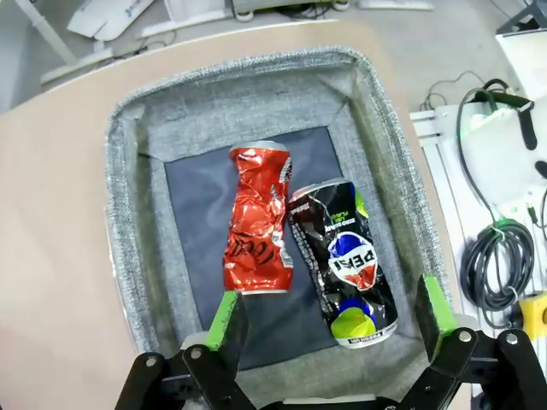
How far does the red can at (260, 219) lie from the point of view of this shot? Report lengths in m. about 0.236 metres
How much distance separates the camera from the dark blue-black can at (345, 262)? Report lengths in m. about 0.226 metres
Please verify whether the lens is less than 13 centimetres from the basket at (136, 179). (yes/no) no
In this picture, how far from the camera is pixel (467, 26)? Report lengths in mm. about 1256 millimetres
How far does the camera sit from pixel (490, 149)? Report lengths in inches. about 14.5 inches
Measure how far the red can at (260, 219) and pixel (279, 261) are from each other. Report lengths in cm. about 3.6 centimetres
